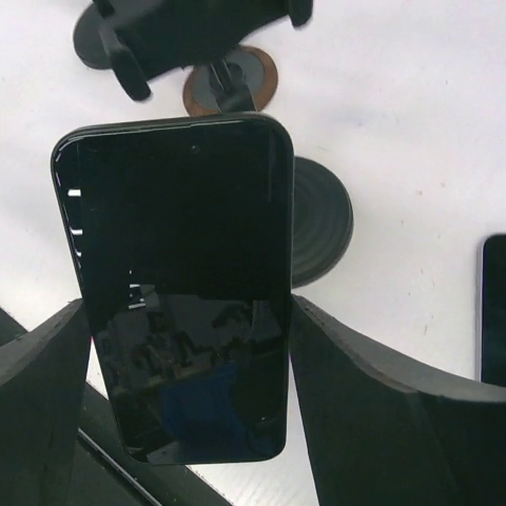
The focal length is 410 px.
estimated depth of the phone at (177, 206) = 0.13 m.
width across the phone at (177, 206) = 0.07 m.
